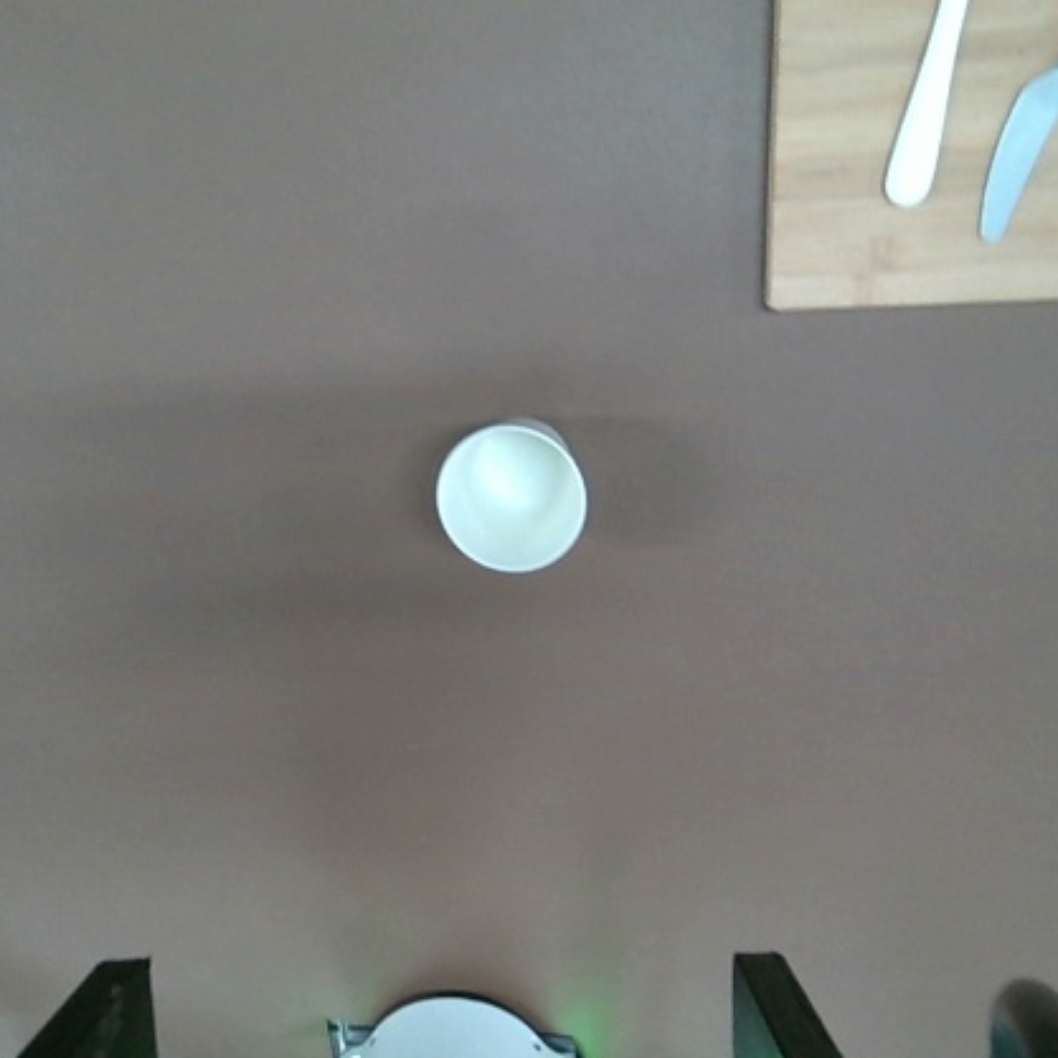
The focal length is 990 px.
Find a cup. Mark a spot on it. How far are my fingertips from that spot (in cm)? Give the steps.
Where the fingertips would meet: at (443, 970), depth ≈ 16.4 cm
Cup: at (511, 493), depth ≈ 53.3 cm
Forward = object depth − fingertip depth = 53.3 − 16.4 = 36.9 cm
Right of the fingertips ≈ 1.3 cm
Down from the fingertips ≈ -12.5 cm
Distance = √(forward² + right² + down²) = √(36.9² + 1.3² + (-12.5)²) = 39.0 cm
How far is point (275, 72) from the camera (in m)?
0.514
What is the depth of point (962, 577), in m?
0.581
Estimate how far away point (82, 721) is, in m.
0.671
